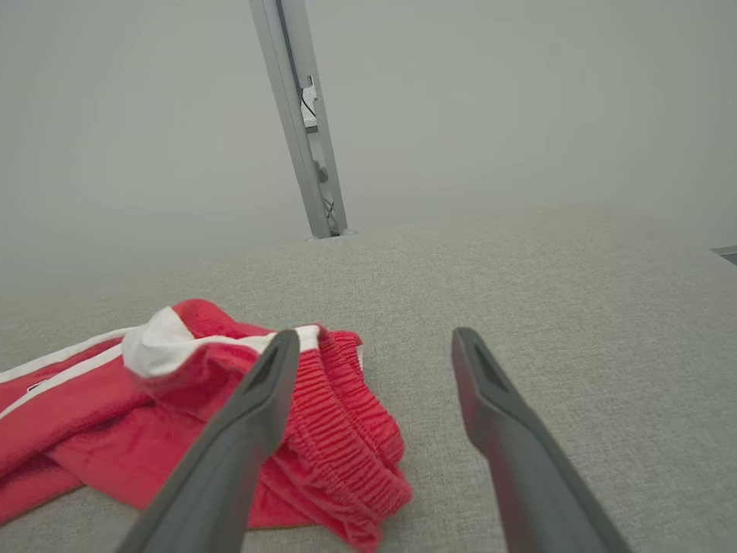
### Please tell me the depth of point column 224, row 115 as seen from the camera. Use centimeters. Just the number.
62.4

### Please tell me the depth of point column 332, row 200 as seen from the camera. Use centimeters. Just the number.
72.1

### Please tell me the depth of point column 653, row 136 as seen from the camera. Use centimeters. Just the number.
67.6

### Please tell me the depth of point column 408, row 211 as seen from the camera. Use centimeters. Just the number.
73.2

